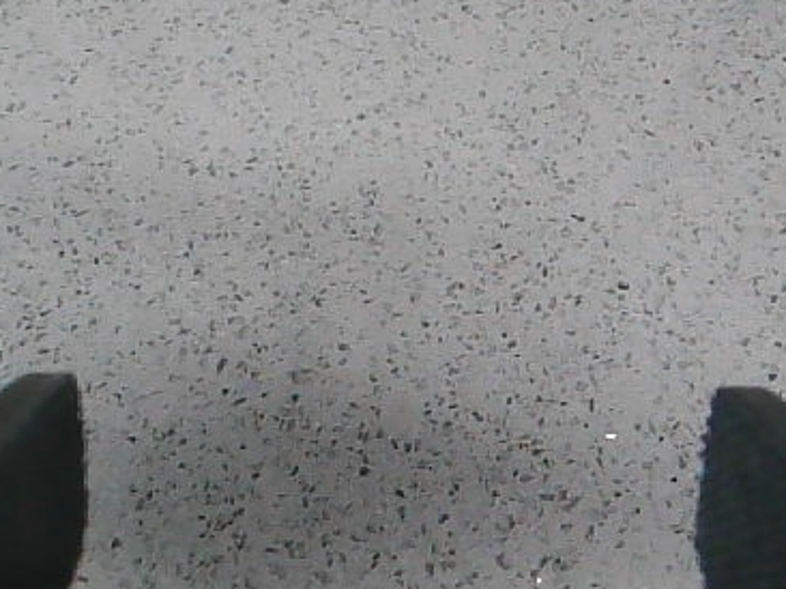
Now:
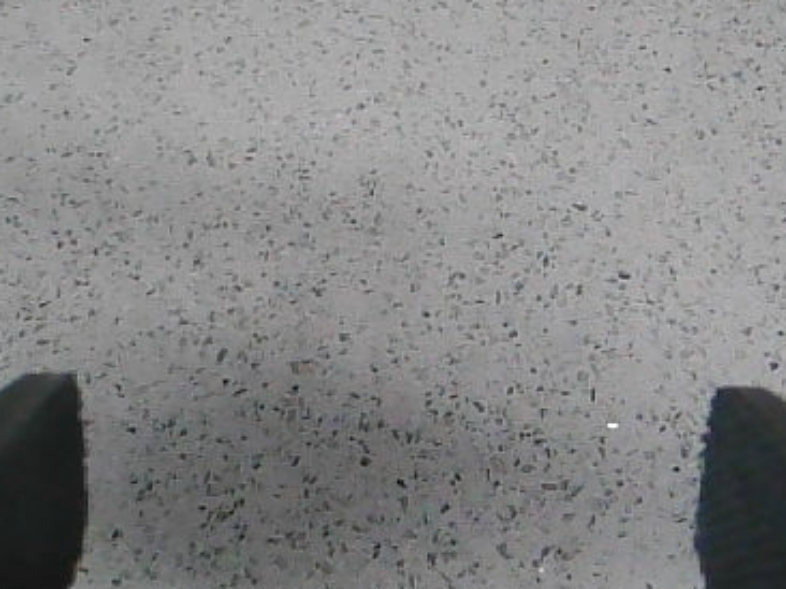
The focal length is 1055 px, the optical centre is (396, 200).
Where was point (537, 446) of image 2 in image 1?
[536, 456]
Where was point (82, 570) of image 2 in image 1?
[81, 579]
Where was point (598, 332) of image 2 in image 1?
[596, 342]
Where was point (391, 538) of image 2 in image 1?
[390, 548]
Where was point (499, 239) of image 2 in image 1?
[498, 250]
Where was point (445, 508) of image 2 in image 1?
[444, 518]
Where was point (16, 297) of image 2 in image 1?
[17, 306]
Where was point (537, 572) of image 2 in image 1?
[536, 583]
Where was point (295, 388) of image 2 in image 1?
[294, 397]
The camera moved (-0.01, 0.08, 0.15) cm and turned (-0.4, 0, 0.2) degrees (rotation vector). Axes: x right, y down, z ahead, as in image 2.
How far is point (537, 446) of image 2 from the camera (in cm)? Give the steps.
In image 1: (536, 456)
Lens distortion: small
With the camera's turn undone = (536, 456) rotated by (0.4, 0, -0.2) degrees = (537, 448)
Disparity in y = 448 - 446 = 2 px, too small to triangulate
Estimated depth ≈ 27.1 cm
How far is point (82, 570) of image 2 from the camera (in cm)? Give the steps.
In image 1: (81, 579)
Lens distortion: small
With the camera's turn undone = (81, 579) rotated by (0.4, 0, -0.2) degrees = (83, 572)
Disparity in y = 572 - 570 = 2 px, too small to triangulate
Estimated depth ≈ 25.4 cm
